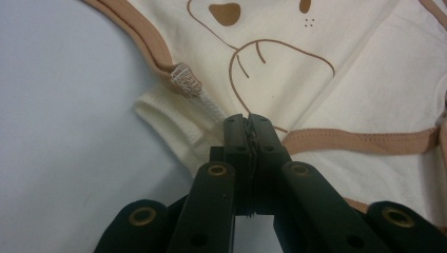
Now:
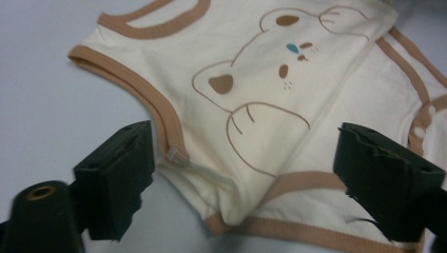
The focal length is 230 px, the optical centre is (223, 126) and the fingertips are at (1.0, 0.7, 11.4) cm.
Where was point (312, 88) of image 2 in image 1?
[339, 28]
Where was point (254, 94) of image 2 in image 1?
[267, 29]
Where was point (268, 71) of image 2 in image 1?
[285, 2]
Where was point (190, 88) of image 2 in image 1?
[184, 12]
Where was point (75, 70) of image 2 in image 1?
out of view
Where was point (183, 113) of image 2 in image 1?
[175, 44]
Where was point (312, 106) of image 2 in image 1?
[340, 49]
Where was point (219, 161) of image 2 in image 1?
[223, 107]
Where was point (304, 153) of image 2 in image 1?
[323, 106]
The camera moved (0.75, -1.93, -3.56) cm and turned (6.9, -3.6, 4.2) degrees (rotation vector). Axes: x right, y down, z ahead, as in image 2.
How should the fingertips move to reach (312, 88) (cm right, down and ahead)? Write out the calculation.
In image 1: (339, 28)
Lens distortion: small
Corrected for the turn = (339, 28) rotated by (-6.9, 3.6, -4.2) degrees = (345, 48)
Shift in y = 48 - 88 = -40 px
Pixels from centre = 48 - 126 = -78 px
Depth = (focal length * move down - pixels from centre * move ahead) / shift = (230 * (-1.93) - (-78) * (-3.56)) / (-40) = (-443.9 - 277.68) / (-40) = -721.58 / (-40) = 18.0 cm
Right of the camera = (x - centre x) * depth / focal length = (312 - 223) * 18.0 / 230 = 7.0 cm
Down from the camera = (y - centre y) * depth / focal length = (88 - 126) * 18.0 / 230 = -3.0 cm
Offset = (right, down, depth) - fingertips = (7.0, -3.0, 18.0) - (1.0, 0.7, 11.4) = (6.0, -3.7, 6.6) cm
Would closing now pinch that exact spot? no
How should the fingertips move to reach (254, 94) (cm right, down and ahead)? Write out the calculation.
In image 1: (267, 29)
Lens distortion: small
Corrected for the turn = (267, 29) rotated by (-6.9, 3.6, -4.2) degrees = (274, 56)
Shift in y = 56 - 94 = -38 px
Pixels from centre = 56 - 126 = -70 px
Depth = (focal length * move down - pixels from centre * move ahead) / shift = (230 * (-1.93) - (-70) * (-3.56)) / (-38) = (-443.9 - 249.2) / (-38) = -693.1 / (-38) = 18.2 cm
Right of the camera = (x - centre x) * depth / focal length = (254 - 223) * 18.2 / 230 = 2.5 cm
Down from the camera = (y - centre y) * depth / focal length = (94 - 126) * 18.2 / 230 = -2.5 cm
Offset = (right, down, depth) - fingertips = (2.5, -2.5, 18.2) - (1.0, 0.7, 11.4) = (1.5, -3.2, 6.8) cm
Would closing now pinch that exact spot? no
